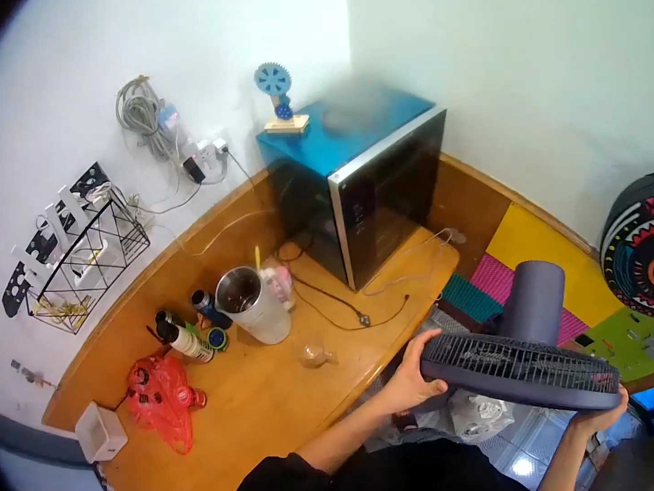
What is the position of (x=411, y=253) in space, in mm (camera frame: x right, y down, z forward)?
(290, 25, 930)

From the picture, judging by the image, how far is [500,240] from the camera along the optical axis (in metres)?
0.77

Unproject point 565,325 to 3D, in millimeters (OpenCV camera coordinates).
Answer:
(824, 282, 680)

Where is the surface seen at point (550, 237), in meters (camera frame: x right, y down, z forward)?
(0.679, -0.030, 0.651)

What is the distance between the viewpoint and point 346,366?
2.550 ft

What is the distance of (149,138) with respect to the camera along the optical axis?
506 millimetres

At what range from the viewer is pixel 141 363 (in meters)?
0.78

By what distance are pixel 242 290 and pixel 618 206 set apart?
3.223 feet

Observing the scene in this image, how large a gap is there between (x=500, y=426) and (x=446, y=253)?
2.699 ft

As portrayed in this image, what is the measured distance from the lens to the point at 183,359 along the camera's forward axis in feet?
2.68

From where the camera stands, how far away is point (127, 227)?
22.88 inches

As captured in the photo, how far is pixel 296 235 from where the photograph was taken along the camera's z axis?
3.389ft

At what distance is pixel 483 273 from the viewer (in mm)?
946

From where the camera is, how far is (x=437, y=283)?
863mm

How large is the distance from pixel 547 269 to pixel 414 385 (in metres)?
0.32
